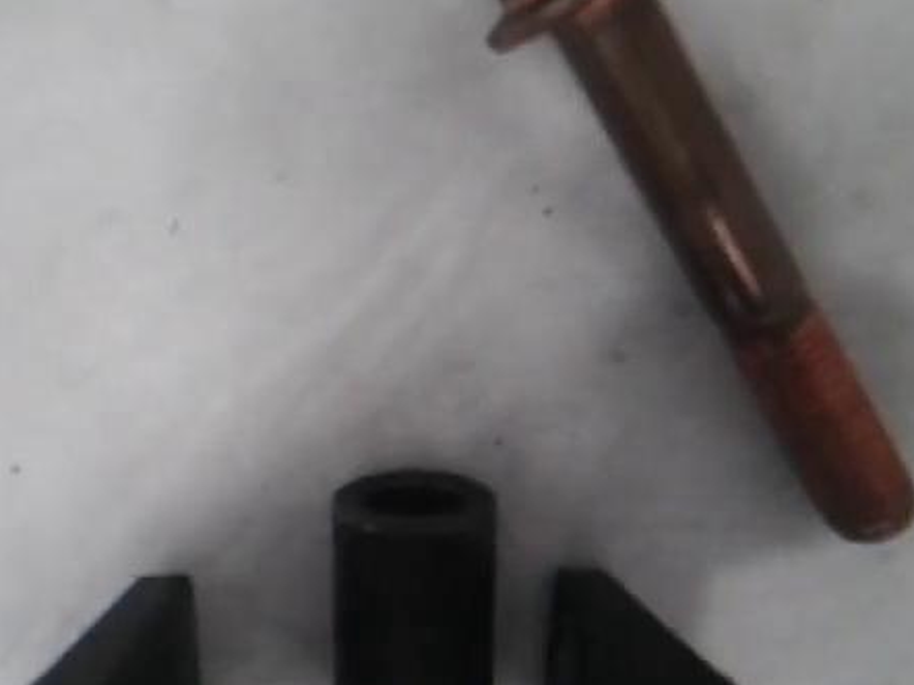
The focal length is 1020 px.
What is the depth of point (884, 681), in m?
0.127
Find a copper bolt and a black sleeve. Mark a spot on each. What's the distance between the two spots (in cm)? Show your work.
Copper bolt: at (689, 226), depth ≈ 10.5 cm
Black sleeve: at (410, 673), depth ≈ 10.6 cm
Gap across the image ≈ 5.4 cm
Depth gap = 10.6 − 10.5 = 0.1 cm
Distance = √(gap across the image² + depth gap²) = √(5.4² + 0.1²) = 5.4 cm
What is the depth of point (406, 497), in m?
0.116
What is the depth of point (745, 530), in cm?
12.2
